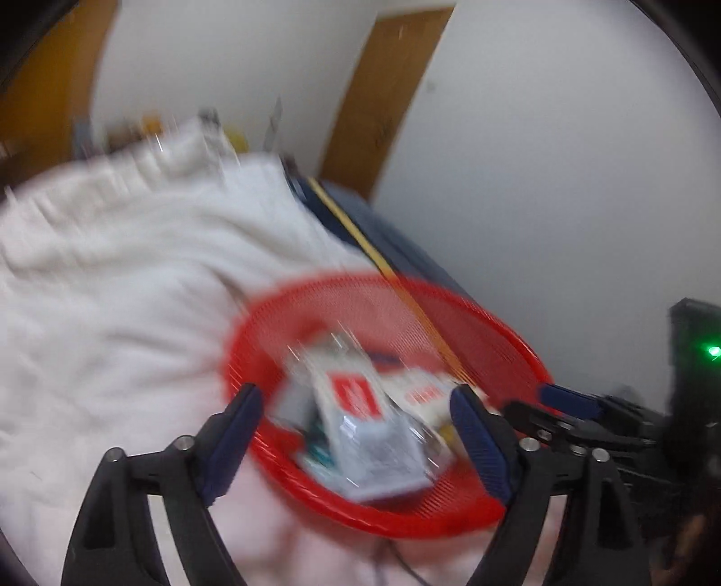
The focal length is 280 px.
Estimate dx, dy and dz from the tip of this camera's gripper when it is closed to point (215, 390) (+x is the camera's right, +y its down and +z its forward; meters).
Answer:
(-0.125, 0.036, 0.087)

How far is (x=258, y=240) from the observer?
0.47 metres

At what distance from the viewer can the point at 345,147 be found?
2055 millimetres

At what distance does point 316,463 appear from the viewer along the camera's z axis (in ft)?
0.53

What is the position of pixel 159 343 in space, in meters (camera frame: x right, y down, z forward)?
(-0.184, 0.030, 0.210)

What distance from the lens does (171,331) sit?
8.81 inches

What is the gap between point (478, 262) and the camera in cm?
124.0

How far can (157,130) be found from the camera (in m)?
1.24

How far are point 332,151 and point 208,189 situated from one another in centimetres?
212.8

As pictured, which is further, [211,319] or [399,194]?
[399,194]

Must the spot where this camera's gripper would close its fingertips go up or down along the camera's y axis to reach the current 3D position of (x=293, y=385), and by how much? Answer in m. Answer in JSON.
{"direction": "down", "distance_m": 0.024}

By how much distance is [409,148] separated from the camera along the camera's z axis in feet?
4.95

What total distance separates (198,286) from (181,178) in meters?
0.40

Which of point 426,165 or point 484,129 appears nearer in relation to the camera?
point 484,129

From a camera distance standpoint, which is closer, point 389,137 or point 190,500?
point 190,500

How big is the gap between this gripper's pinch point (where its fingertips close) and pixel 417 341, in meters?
0.25

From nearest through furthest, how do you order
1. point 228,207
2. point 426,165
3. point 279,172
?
1. point 228,207
2. point 279,172
3. point 426,165

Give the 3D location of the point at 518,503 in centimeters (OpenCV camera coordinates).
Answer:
(4.1, 4.8, 4.7)

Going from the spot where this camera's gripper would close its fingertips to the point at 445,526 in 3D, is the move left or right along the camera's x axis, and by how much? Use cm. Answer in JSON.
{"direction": "right", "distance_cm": 4.9}

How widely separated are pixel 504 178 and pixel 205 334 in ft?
4.34

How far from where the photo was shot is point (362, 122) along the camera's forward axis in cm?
184.6

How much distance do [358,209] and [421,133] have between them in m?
0.78

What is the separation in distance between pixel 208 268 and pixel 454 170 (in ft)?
4.56

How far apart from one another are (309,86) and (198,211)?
2.26 metres

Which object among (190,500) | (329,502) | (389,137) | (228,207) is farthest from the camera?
(389,137)

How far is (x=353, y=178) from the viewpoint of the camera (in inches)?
79.56

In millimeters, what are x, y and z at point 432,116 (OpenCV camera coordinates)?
(461, -1161, 1312)
